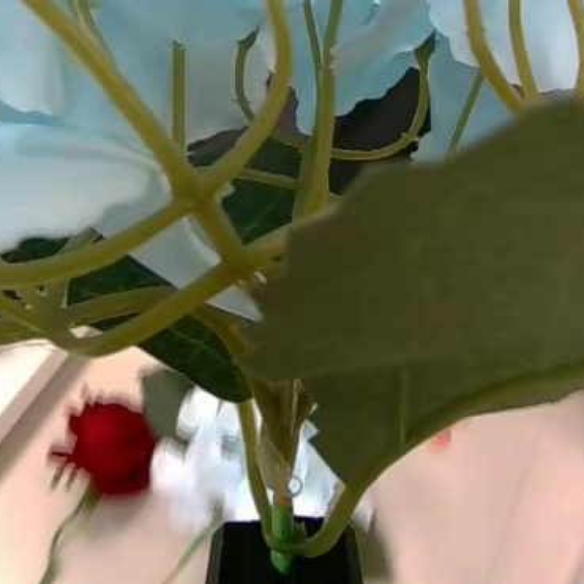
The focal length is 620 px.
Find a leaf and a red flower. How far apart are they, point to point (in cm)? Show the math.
Leaf: at (161, 396), depth: about 46.3 cm
Red flower: at (114, 445), depth: about 49.8 cm
Gap in the image plane: about 6.7 cm
Depth gap = 49.8 - 46.3 = 3.5 cm
Straight-line distance = sqrt(gap in the image plane^2 + depth gap^2) = sqrt(6.7^2 + 3.5^2) = 7.6 cm
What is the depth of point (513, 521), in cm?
40.7
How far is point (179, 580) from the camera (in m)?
0.460
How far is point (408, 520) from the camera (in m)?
0.431
